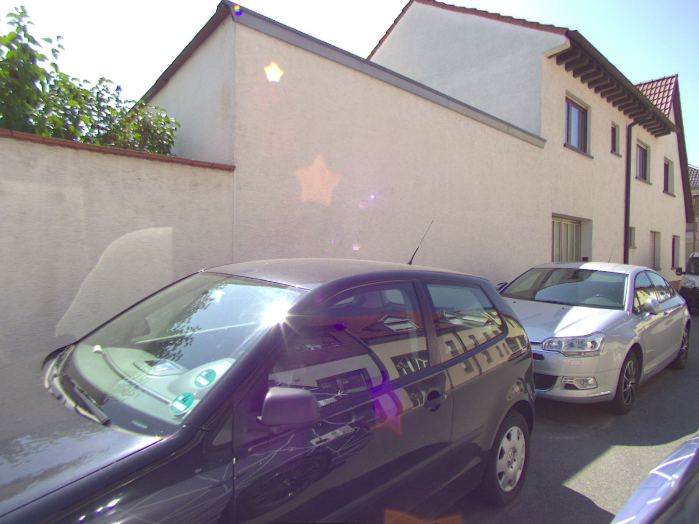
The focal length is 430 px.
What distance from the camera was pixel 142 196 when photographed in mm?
3786

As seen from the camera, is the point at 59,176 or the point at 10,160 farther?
the point at 59,176

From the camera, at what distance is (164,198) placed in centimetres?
394

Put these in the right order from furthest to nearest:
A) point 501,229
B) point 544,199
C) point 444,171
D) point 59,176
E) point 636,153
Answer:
point 636,153 → point 544,199 → point 501,229 → point 444,171 → point 59,176

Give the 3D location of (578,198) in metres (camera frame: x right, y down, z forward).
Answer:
(5.62, -1.49, 11.14)

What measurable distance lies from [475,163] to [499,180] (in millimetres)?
913

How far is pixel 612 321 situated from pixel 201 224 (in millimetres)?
4164

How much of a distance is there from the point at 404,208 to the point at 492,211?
2.50 meters

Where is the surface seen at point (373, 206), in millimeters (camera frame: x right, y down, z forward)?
(319, -727, 5919)

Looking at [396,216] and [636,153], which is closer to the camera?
[396,216]

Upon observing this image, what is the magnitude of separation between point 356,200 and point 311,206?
77cm

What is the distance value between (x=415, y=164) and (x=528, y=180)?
372cm

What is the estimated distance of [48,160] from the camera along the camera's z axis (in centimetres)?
326

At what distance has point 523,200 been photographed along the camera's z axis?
8.95 metres

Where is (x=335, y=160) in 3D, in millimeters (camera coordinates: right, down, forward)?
(-185, -1220, 5427)

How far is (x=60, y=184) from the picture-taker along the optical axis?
3.31 meters

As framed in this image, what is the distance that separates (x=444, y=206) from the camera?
704cm

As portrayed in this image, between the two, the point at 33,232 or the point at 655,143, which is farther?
the point at 655,143

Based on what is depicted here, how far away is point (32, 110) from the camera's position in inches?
126

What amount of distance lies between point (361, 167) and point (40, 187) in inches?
144

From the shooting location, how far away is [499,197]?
8.27 meters

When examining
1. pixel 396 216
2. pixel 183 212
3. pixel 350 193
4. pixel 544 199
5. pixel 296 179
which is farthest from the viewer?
pixel 544 199

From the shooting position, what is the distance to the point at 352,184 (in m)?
5.64
